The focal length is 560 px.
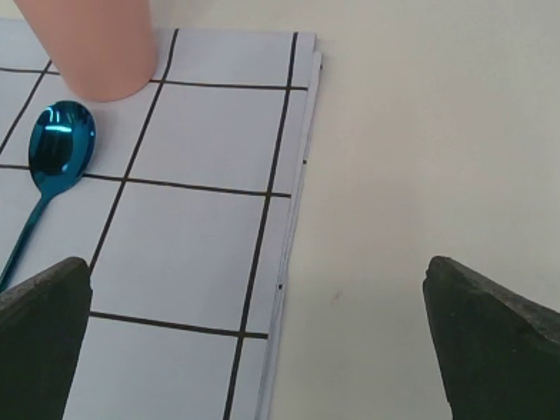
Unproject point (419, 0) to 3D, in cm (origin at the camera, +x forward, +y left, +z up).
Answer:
(41.4, -10.3, 15.5)

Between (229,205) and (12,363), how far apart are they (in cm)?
20.9

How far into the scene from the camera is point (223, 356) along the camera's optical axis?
257mm

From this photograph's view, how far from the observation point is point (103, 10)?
291 mm

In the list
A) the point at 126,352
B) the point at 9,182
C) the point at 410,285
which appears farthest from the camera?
the point at 9,182

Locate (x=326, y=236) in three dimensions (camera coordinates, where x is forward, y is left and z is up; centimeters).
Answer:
(29.5, -2.4, -1.4)

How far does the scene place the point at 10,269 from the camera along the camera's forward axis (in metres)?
0.282

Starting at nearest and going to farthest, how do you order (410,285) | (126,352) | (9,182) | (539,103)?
(126,352) → (410,285) → (9,182) → (539,103)

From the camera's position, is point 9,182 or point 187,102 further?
point 187,102

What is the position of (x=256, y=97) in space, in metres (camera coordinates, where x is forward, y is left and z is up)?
(0.353, 0.015, 0.071)

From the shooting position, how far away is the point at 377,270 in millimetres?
283

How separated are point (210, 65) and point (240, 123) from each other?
0.191 ft

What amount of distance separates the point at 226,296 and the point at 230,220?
4.5 centimetres

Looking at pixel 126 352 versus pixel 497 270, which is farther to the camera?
pixel 497 270

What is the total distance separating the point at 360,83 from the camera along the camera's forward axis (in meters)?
0.362

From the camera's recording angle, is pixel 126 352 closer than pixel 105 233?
Yes

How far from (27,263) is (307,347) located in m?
0.151

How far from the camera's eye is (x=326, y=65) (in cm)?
37.3

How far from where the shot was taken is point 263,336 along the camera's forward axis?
0.262m

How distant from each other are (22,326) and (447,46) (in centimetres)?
35.1

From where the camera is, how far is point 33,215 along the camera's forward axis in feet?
0.980

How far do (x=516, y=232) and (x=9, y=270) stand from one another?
26.4cm

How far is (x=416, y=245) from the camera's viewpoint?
291 mm
